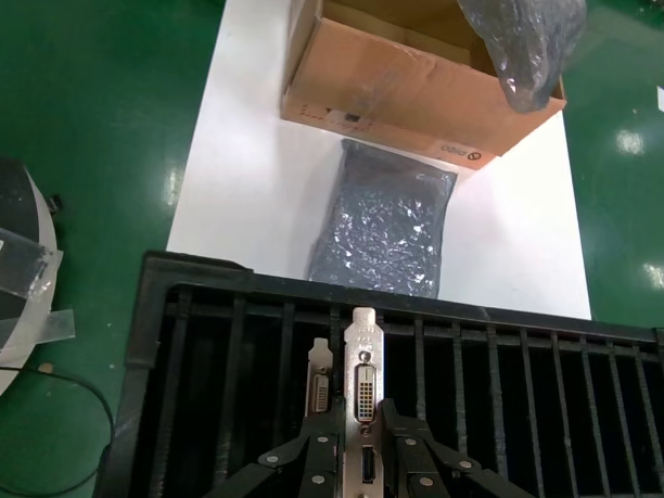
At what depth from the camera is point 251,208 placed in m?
0.495

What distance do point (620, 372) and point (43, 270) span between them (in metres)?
0.918

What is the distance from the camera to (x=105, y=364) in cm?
97.4

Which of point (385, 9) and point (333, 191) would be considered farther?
point (385, 9)

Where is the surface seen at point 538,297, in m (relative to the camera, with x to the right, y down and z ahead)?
(0.294, 0.070, 0.595)

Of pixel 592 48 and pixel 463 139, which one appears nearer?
pixel 463 139

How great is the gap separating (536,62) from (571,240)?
1.452ft

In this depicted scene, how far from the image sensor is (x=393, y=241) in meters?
0.514

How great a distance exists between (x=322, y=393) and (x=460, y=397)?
0.141m

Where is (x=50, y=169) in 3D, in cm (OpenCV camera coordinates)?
(-71.3, -20.1, 108.2)

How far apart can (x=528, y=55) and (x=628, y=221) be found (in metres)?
1.993

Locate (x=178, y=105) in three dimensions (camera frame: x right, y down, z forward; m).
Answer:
(-0.455, -0.425, 1.268)

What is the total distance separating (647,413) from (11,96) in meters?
1.463

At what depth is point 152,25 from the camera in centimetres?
133.0

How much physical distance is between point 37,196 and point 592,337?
969 millimetres

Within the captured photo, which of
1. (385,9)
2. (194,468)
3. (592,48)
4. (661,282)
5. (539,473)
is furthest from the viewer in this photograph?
(592,48)

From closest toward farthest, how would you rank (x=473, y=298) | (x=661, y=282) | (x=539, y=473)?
(x=539, y=473) → (x=473, y=298) → (x=661, y=282)

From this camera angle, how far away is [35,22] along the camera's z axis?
47.33 inches

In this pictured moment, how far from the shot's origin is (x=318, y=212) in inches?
20.69

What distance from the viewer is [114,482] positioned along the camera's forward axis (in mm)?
245

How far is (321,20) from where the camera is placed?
16.04 inches

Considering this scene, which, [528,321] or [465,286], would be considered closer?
[528,321]

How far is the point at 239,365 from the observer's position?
333 mm
